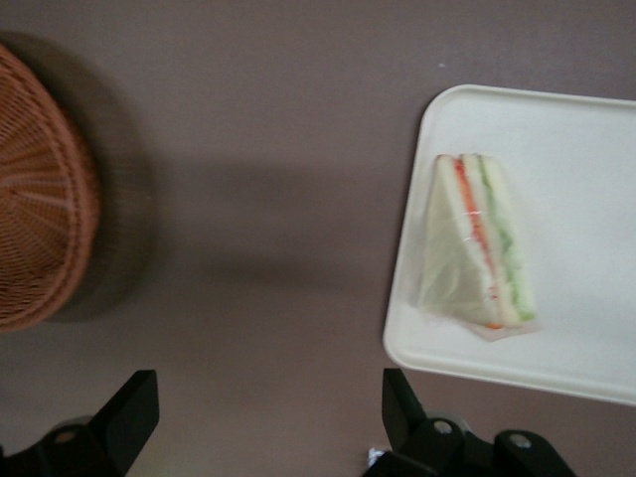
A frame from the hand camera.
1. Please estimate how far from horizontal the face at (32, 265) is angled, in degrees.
about 7 degrees
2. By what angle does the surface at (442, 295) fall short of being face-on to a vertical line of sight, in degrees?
about 2 degrees
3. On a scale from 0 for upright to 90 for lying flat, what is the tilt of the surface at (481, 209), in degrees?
about 52 degrees
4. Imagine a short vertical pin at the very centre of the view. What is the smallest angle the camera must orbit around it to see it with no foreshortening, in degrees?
about 73 degrees
